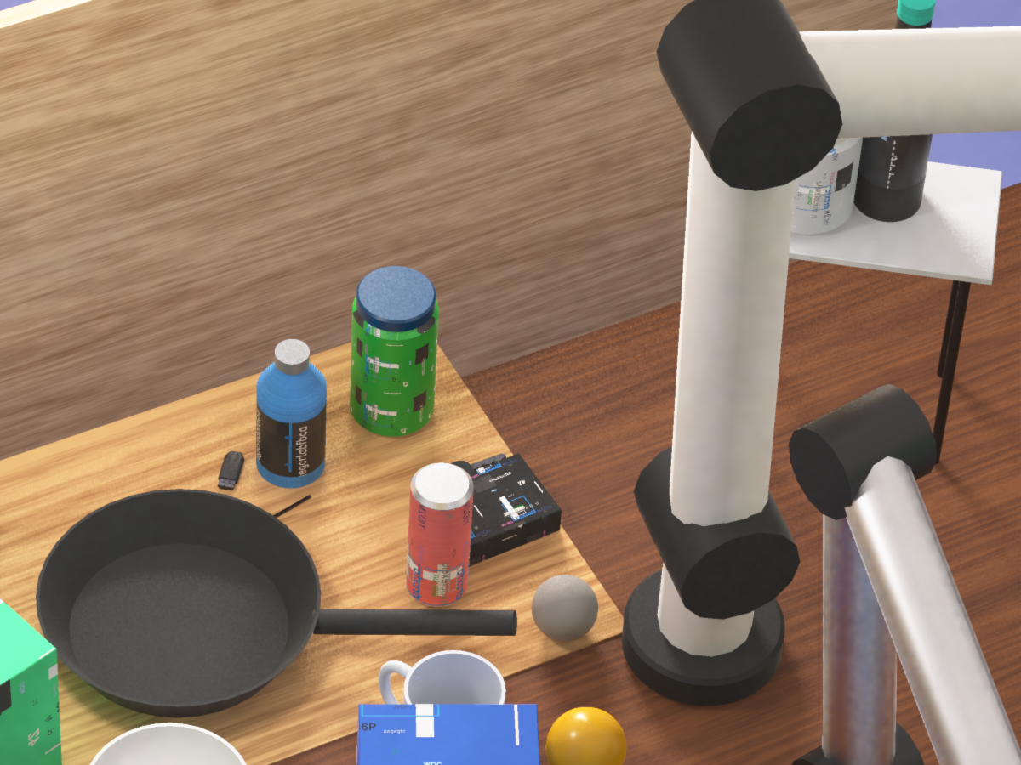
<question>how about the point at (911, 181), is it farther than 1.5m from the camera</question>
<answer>Yes</answer>
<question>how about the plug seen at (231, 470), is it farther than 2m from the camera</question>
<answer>Yes</answer>
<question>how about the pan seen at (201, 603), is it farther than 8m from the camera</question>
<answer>No</answer>
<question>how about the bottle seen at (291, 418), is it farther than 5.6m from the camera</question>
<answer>No</answer>
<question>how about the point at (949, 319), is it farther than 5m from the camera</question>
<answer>No</answer>
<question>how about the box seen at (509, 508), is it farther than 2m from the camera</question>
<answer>Yes</answer>
